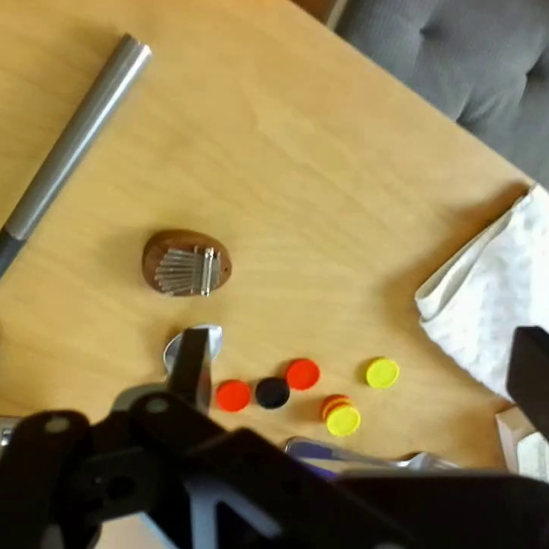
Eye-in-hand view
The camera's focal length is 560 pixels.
Before I do anything, I need to know how wide the small brown thumb piano is. Use centimeters.
6.9

In three-dimensional space, how far apart are the small brown thumb piano near (x=187, y=263) and the black chip near (x=272, y=393) (centimeters)?
15.6

Which sits in front relative to the camera, the black chip or the small brown thumb piano?
small brown thumb piano

